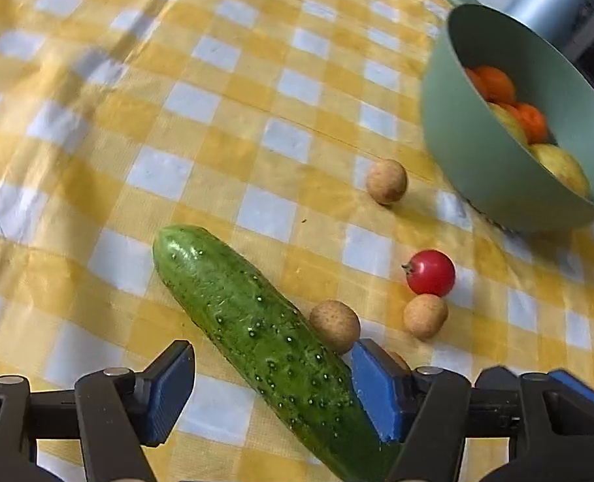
larger camera distance the cucumber at <249, 328> or the red tomato at <430, 272>: The red tomato.
the red tomato at <430, 272> / the cucumber at <249, 328> distance: 11.9 centimeters.
the green bowl at <473, 138> distance to camera: 28.5 centimeters.
point-to-point distance the green bowl at <473, 138>–the surface at <0, 311>: 27.7 centimeters.
farther target (the surface at <86, 225>, the surface at <223, 2>): The surface at <223, 2>.
the surface at <332, 174> camera depth: 30.2 centimeters.
